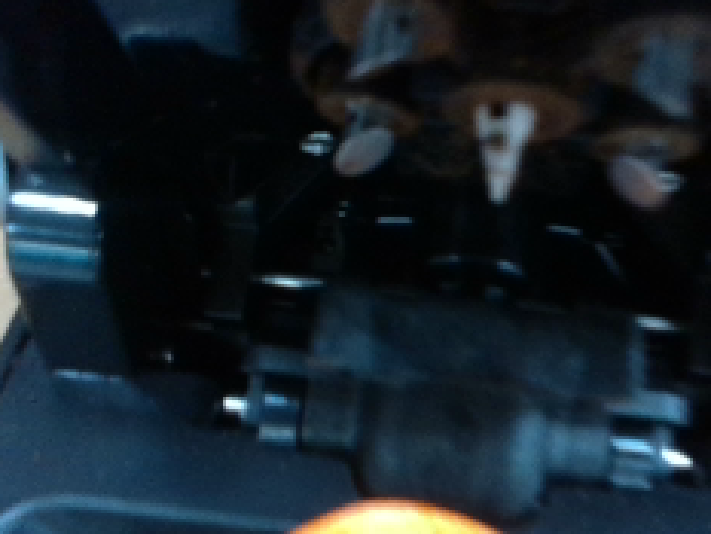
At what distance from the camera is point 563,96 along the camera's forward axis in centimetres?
6.8

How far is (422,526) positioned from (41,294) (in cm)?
5.2

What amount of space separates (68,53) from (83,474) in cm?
5.4

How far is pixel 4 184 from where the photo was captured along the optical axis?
0.11m

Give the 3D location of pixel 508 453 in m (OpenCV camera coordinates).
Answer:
(0.018, 0.022, 0.107)

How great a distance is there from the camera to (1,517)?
0.357 ft

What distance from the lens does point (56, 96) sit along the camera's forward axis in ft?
0.27

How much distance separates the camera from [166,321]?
0.13 meters

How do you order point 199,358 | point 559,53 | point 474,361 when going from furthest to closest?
point 199,358
point 474,361
point 559,53

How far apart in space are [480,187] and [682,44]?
0.06 m

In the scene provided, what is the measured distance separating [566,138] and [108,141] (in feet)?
0.15

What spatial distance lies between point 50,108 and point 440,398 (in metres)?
0.05

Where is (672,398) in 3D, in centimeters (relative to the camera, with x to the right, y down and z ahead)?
(3.7, 1.5, 10.5)

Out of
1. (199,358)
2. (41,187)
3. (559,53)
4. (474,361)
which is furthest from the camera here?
(199,358)

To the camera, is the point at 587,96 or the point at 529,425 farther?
the point at 529,425

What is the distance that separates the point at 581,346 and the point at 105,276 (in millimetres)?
55

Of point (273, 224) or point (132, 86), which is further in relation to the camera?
point (273, 224)

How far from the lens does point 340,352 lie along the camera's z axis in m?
0.09

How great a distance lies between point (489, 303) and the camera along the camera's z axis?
90 mm

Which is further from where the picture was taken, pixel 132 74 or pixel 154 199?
pixel 154 199

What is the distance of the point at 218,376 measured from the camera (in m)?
0.12

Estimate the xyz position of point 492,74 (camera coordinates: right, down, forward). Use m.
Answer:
(0.010, -0.014, 0.067)

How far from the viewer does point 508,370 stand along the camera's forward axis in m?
0.09
